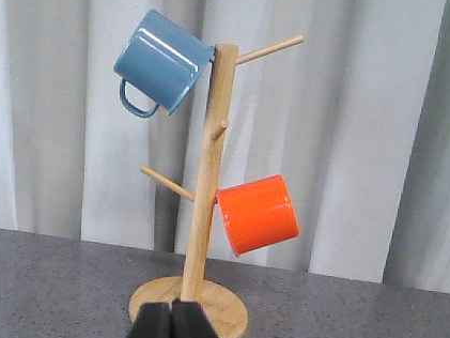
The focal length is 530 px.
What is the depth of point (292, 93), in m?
0.625
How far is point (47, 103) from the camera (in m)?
0.687
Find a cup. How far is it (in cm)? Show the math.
Location: (164, 60)
Edges: (124, 49), (189, 90)
Apparent size = √((189 - 124)² + (90 - 49)²) = 77 px
True size ≈ 6.8 cm
Depth = focal length · true size / apparent size = 530 · 6.8 / 77 = 46.8 cm
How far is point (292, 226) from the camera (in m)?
0.519
